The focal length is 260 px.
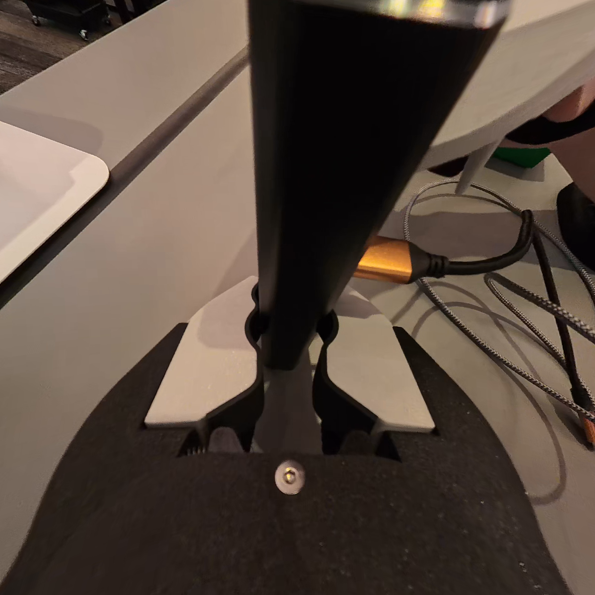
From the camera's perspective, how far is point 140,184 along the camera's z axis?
22.2 cm

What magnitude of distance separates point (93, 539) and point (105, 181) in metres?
0.256

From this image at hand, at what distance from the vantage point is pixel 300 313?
8.6 cm

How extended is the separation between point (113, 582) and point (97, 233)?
0.732 ft

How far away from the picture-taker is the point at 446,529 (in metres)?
0.044

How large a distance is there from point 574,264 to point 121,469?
1.129ft

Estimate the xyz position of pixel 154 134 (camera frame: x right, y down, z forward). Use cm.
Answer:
(-14.1, -16.2, 25.0)

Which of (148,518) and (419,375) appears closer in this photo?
(148,518)

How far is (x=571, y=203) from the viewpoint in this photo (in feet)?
0.839

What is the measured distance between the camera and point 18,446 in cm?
13.6

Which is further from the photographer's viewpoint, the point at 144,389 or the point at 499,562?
the point at 144,389

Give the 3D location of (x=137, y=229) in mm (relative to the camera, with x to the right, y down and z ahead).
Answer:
(-127, -54, 202)

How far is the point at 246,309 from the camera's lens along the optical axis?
101mm

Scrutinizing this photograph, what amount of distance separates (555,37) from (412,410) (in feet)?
0.257

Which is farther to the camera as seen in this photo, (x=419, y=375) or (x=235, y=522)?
(x=419, y=375)

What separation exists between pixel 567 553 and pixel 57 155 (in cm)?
44.9

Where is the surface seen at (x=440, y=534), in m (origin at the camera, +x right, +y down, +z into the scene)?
(0.023, 0.039, 0.043)

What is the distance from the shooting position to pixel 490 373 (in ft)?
0.603

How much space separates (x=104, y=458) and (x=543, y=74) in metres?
0.114

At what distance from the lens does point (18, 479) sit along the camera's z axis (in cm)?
13.0

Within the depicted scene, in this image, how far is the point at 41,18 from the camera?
1.622m
